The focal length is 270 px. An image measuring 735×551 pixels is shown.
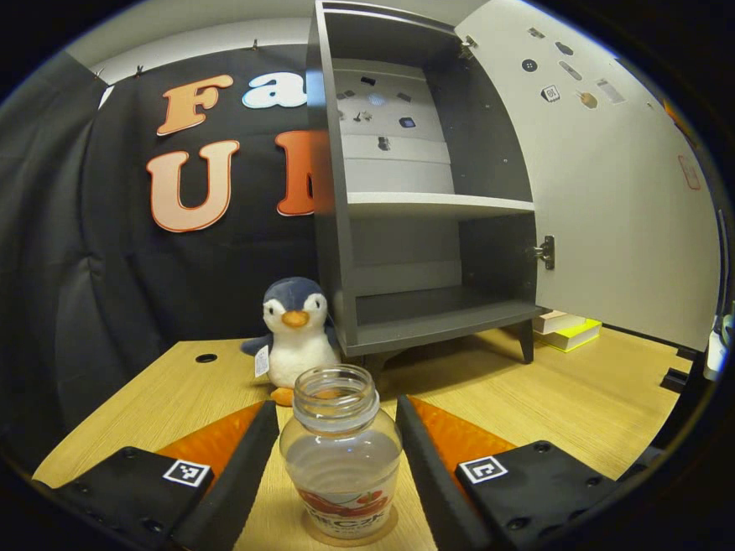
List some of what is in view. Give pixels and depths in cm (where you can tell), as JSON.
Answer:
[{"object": "bottle", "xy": [342, 463], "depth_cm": 9.5}, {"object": "open cabinet", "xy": [419, 204], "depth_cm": 33.6}, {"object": "plush penguin", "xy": [295, 330], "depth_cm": 37.6}, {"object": "coaster", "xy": [350, 543]}]

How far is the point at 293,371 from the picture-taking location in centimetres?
38.8

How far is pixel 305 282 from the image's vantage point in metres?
0.394

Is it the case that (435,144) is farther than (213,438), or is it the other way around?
(435,144)

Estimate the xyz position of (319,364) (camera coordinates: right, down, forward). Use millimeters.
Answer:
(-75, 162, 403)

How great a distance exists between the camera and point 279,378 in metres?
0.393

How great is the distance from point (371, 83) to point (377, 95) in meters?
0.057

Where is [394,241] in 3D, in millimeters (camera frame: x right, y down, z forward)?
(63, -89, 606)

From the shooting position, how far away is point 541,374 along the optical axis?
15.67 inches

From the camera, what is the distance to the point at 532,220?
0.410 metres

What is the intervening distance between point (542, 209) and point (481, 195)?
198 mm

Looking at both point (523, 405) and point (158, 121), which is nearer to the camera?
point (523, 405)

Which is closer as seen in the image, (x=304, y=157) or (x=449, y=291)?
(x=449, y=291)

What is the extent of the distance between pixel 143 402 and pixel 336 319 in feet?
1.349

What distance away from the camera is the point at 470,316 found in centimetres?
40.7

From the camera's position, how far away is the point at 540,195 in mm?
379

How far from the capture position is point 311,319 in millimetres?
381

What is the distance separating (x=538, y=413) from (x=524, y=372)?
136 mm
